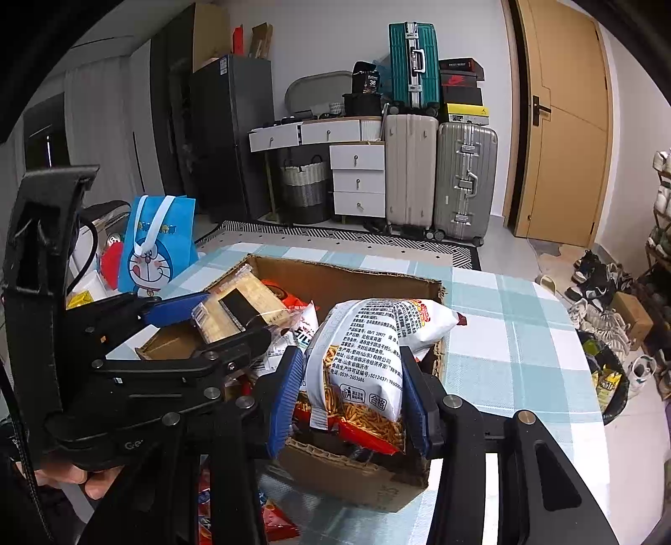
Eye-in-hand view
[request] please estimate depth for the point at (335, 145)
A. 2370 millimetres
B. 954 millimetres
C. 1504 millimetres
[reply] C. 1504 millimetres
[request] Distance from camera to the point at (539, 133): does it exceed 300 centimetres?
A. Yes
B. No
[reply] B. No
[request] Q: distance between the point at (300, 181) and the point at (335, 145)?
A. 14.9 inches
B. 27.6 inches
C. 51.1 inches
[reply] A. 14.9 inches
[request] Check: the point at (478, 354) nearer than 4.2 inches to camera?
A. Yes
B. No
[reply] B. No
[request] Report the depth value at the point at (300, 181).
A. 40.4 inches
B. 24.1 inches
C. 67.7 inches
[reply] C. 67.7 inches
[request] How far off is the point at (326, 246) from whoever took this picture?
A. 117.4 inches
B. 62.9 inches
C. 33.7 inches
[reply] B. 62.9 inches
